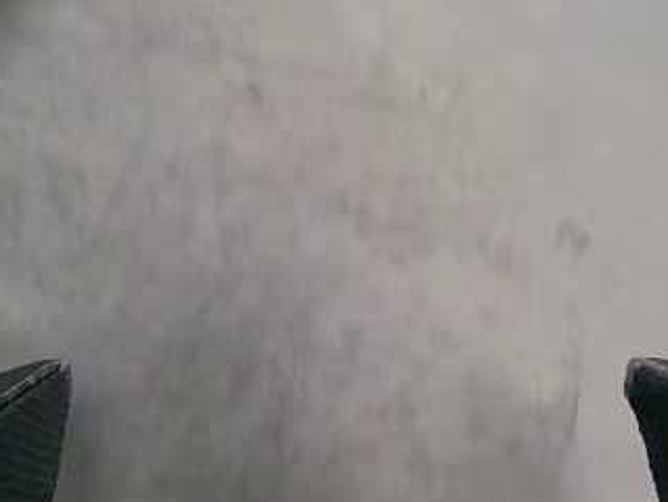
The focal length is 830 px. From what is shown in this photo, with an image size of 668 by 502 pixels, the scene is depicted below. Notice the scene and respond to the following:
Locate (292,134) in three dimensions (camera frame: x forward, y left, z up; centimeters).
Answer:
(14.6, 0.7, 2.0)

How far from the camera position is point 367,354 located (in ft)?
0.431

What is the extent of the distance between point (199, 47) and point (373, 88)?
0.036 meters

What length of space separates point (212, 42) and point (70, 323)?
0.204 feet

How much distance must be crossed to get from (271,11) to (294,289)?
5.9 centimetres

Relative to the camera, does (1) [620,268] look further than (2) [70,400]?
Yes

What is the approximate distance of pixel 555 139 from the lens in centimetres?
18.4

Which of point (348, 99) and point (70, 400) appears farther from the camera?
point (348, 99)

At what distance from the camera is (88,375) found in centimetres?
10.7

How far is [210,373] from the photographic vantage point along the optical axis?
0.381 ft

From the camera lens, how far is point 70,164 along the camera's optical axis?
0.121 m

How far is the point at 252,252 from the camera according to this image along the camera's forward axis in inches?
5.12

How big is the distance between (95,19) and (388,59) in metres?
0.060

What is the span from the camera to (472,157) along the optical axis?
0.551ft

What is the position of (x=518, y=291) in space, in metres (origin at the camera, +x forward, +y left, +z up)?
(0.155, -0.034, -0.008)

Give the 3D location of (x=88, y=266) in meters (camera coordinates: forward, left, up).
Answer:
(0.114, 0.035, -0.002)

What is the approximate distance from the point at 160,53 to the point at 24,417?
0.077 meters

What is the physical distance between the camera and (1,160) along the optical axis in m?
0.115

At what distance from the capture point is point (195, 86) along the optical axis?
14.0cm

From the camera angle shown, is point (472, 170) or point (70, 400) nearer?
point (70, 400)
